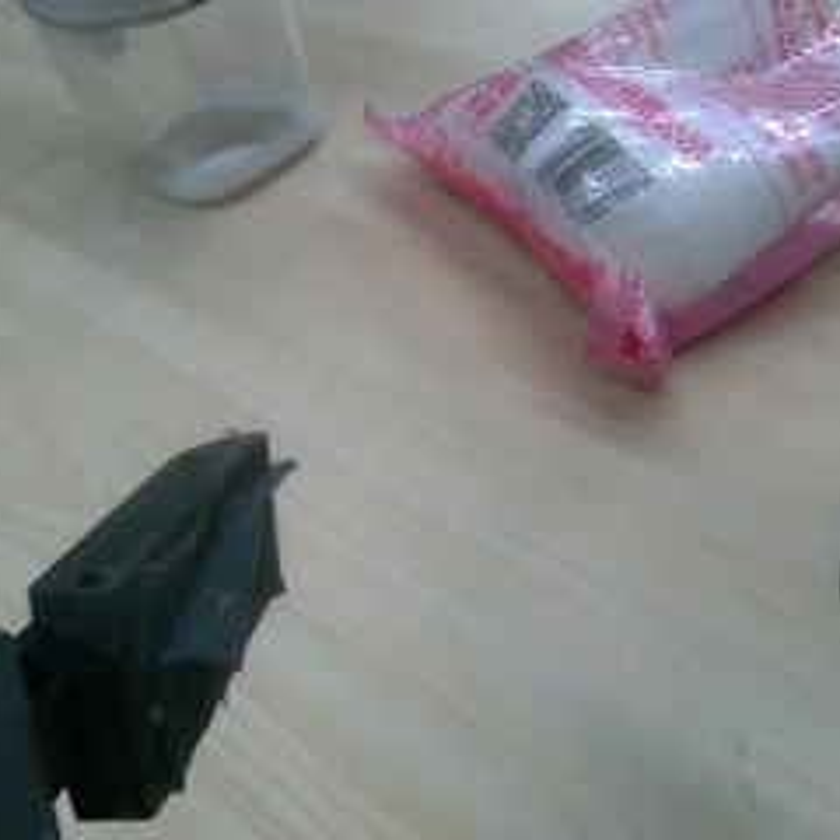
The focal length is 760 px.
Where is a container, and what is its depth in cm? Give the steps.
Location: (183, 71)
Edge pixels: (75, 101), (316, 101)
Size in the image = 316 - 75 = 241 px
Actual size ~ 8.7 cm
Distance = focal length * actual size / size in the image = 760 * 8.7 / 241 = 27.4 cm
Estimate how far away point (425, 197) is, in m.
0.27
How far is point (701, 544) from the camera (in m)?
0.17
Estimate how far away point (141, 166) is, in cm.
28.4
